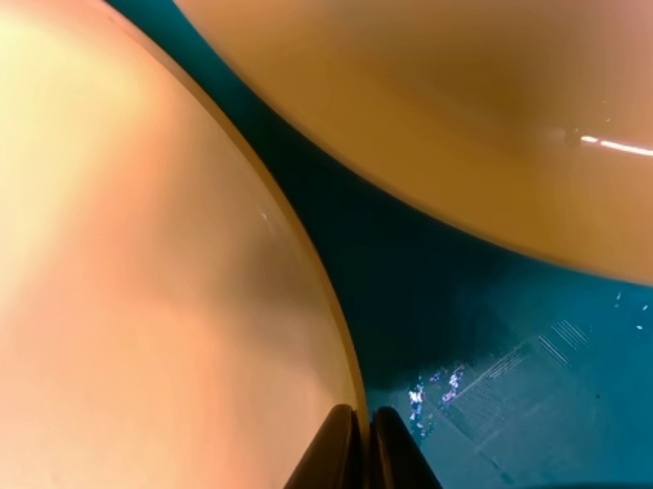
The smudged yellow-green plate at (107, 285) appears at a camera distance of 11.0 centimeters.
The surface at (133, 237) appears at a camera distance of 10.4 centimeters.
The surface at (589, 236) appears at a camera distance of 8.4 centimeters.
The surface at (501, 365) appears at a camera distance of 10.0 centimeters.
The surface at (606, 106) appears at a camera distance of 7.7 centimeters.
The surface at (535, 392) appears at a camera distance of 10.0 centimeters.
